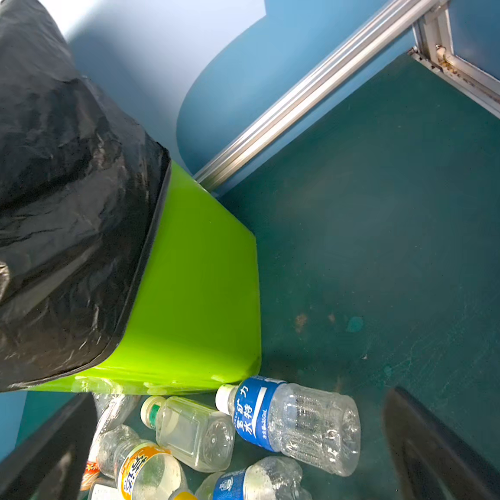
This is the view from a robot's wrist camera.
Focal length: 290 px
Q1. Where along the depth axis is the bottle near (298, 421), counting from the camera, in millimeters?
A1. 276 millimeters

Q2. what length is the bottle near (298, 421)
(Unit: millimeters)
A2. 159 millimeters

